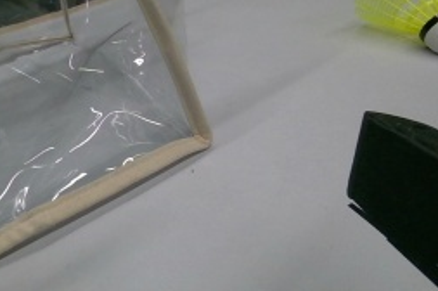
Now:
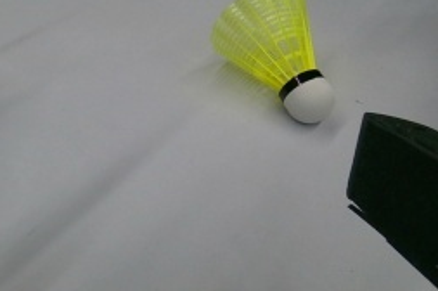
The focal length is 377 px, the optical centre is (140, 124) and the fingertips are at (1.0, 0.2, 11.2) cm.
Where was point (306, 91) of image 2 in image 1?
out of view
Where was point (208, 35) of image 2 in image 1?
out of view
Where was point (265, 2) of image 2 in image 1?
out of view
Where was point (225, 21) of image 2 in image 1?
out of view
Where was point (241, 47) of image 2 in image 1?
[385, 0]
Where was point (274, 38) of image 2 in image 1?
out of view
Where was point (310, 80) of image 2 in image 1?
out of view
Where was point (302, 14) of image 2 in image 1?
out of view
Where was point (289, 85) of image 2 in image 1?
[430, 22]
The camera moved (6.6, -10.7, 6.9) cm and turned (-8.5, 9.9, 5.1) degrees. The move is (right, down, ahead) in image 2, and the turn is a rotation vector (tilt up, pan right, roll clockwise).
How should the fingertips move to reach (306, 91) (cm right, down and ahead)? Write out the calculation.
Same point in image 1: out of view, so can't triangulate
Depth ~ 20.6 cm
Right of the camera = (x - centre x) * depth / focal length = (306 - 140) * 20.6 / 377 = 9.1 cm
Down from the camera = (y - centre y) * depth / focal length = (91 - 124) * 20.6 / 377 = -1.8 cm
Offset = (right, down, depth) - fingertips = (9.1, -1.8, 20.6) - (1.0, 0.2, 11.2) = (8.1, -2.0, 9.4) cm
If I closed now, would that point be between the fingertips? no
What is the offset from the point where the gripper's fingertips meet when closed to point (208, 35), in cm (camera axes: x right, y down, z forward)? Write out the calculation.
Same point in image 1: out of view, so can't triangulate
Depth ~ 29.6 cm
Right of the camera = (x - centre x) * depth / focal length = (208 - 140) * 29.6 / 377 = 5.3 cm
Down from the camera = (y - centre y) * depth / focal length = (35 - 124) * 29.6 / 377 = -7.0 cm
Offset = (right, down, depth) - fingertips = (5.3, -7.0, 29.6) - (1.0, 0.2, 11.2) = (4.3, -7.2, 18.4) cm
If I closed now, would that point be between the fingertips? no
